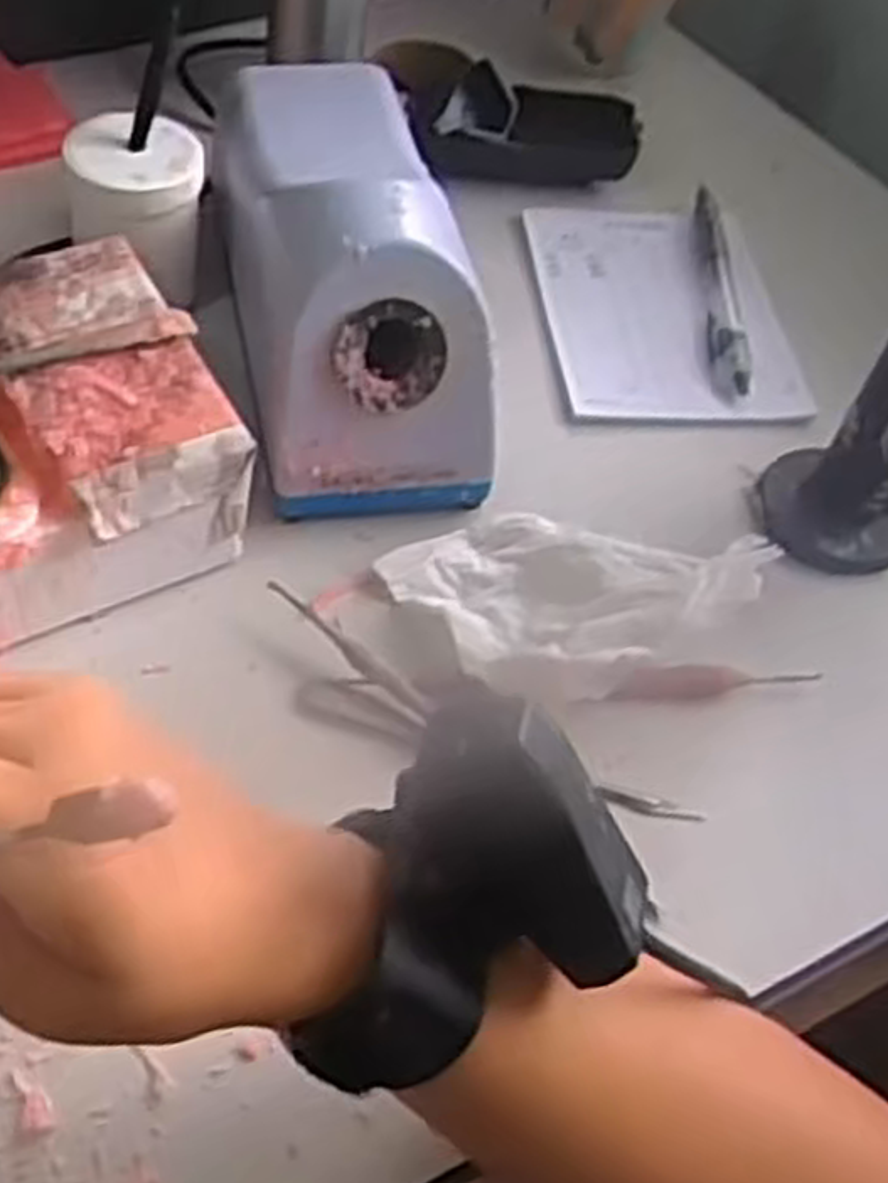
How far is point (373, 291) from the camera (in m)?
0.478
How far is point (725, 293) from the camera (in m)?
0.587
